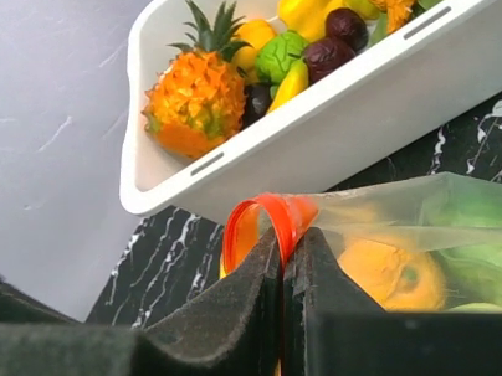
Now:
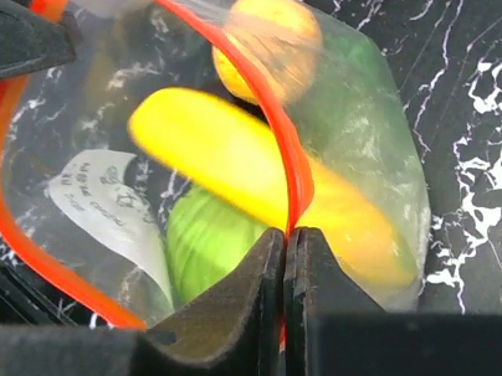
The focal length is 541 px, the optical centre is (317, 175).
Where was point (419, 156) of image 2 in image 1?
out of view
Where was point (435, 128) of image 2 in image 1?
out of view
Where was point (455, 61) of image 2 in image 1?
out of view
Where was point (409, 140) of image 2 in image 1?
out of view
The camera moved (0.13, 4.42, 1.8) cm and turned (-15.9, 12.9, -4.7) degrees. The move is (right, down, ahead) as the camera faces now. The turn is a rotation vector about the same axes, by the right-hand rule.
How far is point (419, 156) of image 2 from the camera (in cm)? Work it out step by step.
Same point in image 1: out of view, so can't triangulate
Depth by eye: about 39.5 cm
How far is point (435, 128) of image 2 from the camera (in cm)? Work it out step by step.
Same point in image 1: out of view, so can't triangulate
Depth by eye: about 39.8 cm
